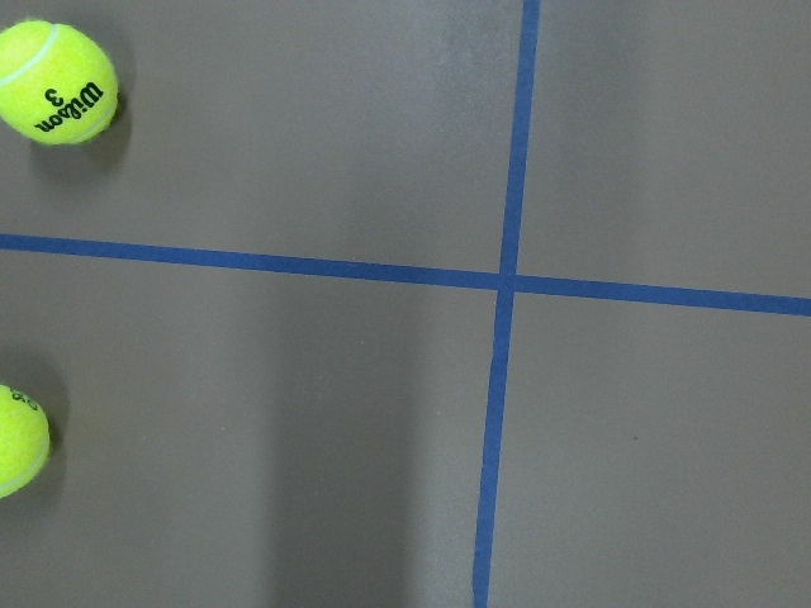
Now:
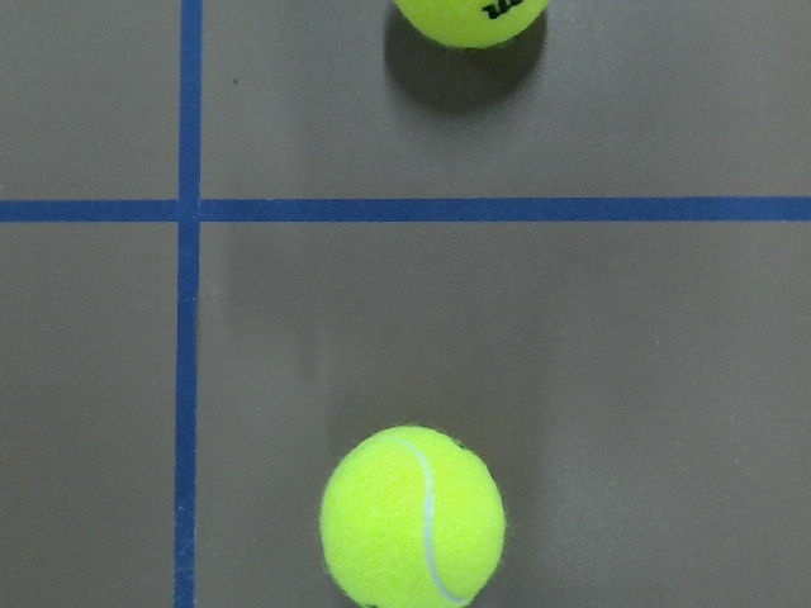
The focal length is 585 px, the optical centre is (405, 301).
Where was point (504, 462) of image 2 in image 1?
[81, 418]
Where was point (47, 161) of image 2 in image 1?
out of view
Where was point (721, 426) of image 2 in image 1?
[220, 404]
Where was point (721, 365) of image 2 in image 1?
[222, 363]
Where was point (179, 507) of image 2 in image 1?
out of view
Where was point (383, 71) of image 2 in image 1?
[29, 151]
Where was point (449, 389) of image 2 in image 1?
[51, 366]
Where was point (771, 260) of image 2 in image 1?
[258, 295]
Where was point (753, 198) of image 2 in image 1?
[250, 253]
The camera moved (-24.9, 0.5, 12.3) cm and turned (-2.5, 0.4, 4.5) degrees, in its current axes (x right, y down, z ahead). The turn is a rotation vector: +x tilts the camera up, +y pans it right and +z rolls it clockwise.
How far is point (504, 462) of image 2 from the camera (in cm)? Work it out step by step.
In image 1: (81, 418)
Lens distortion: small
Without the rotation = (81, 418) rotated by (2.5, -0.4, -4.5) degrees = (88, 417)
Disparity in x = 88 - 504 = -416 px
Pixels from centre = 88 - 405 = -317 px
Depth = (focal length * move right - pixels from centre * move ahead) / disparity = (585 * (-24.9) - (-317) * 12.3) / (-416) = (-14566.5 - (-3899.1)) / (-416) = -10667.4 / (-416) = 25.6 cm
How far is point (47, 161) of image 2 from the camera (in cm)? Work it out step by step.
In image 1: out of view, so can't triangulate
Estimated depth: about 27.0 cm
